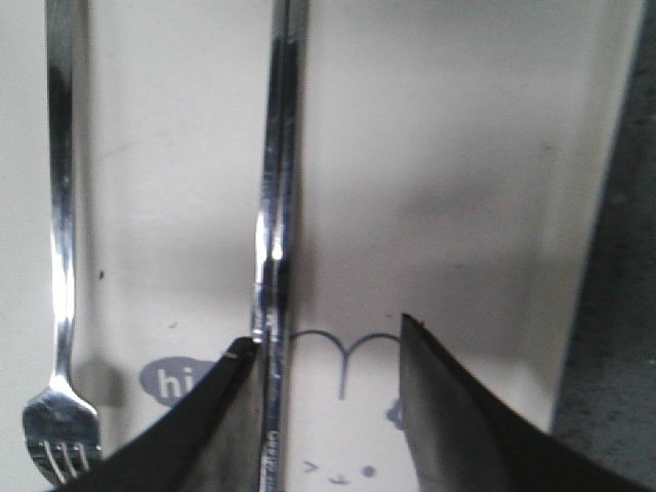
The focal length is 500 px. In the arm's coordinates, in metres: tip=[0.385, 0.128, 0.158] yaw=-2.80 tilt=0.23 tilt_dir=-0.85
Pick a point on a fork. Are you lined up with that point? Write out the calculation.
Fork: at (59, 422)
Where the gripper would land: (347, 315)
Error right in the image ≈ -0.085 m
Error up in the image ≈ -0.027 m
Image right, in the arm's axes = (cos(yaw), sin(yaw)) = (cos(-2.80), sin(-2.80)) = (-0.942, -0.335)
Image up, in the arm's axes = (-sin(yaw), cos(yaw)) = (0.335, -0.942)
Move = error right × image right + error up × image up = -0.085 × (-0.942, -0.335) + (-0.027) × (0.335, -0.942) = (0.071, 0.054) m
New position = tip + move = (0.385, 0.128) + (0.071, 0.054) = (0.456, 0.182) m
Length of the move = √(0.071² + 0.054²) = 0.089 m
Lined up (within 0.02 m)? 0.089 ≥ 0.02, so no
